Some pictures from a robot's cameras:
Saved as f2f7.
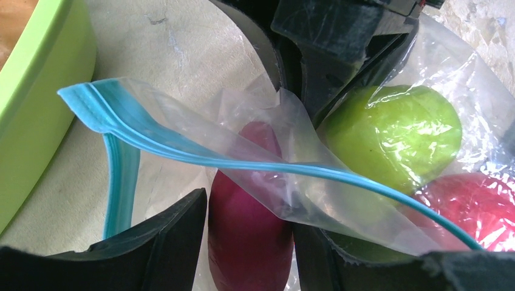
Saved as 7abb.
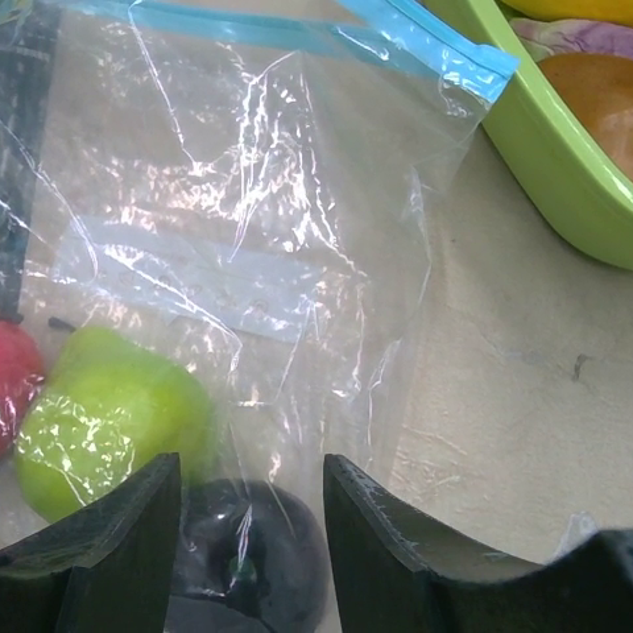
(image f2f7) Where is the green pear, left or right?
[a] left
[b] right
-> b
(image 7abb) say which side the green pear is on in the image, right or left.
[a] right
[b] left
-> b
